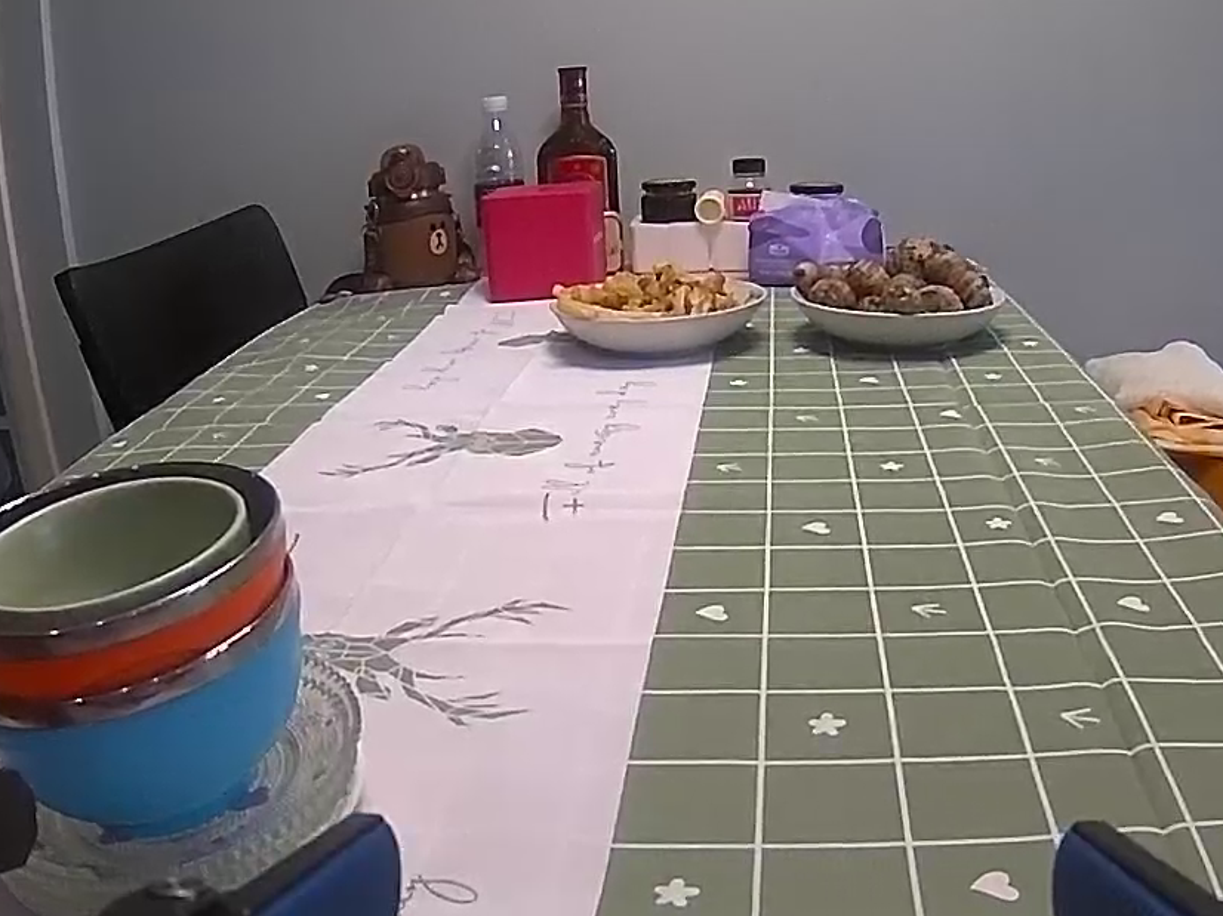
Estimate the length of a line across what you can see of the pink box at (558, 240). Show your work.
True size ≈ 13.0 cm
Endpoints: (483, 245), (601, 238)
Apparent size = √((601 - 483)² + (245 - 238)²) = 118 px
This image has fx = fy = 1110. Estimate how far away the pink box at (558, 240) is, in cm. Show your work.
Distance = focal length · true size / apparent size = 1110 · 13.0 / 118 = 122.3 cm
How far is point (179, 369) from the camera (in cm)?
100.4
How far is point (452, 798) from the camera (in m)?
0.390
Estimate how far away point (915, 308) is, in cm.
87.5
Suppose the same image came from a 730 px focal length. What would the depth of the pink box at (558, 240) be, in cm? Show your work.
Distance = focal length · true size / apparent size = 730 · 13.0 / 118 = 80.4 cm
